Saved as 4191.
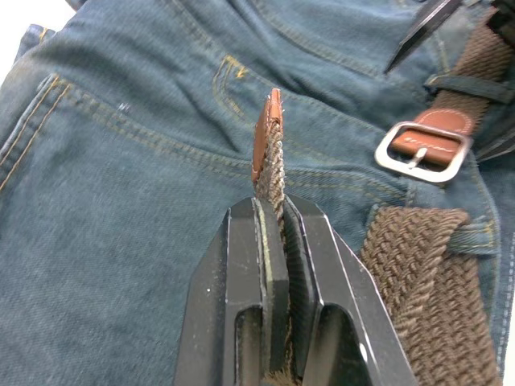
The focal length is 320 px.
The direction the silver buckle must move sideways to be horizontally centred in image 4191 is left.
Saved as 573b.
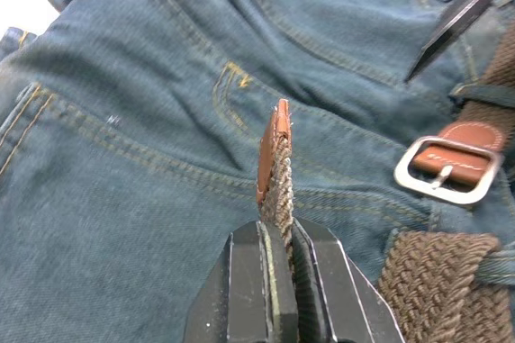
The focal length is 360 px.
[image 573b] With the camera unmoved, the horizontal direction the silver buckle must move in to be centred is left.
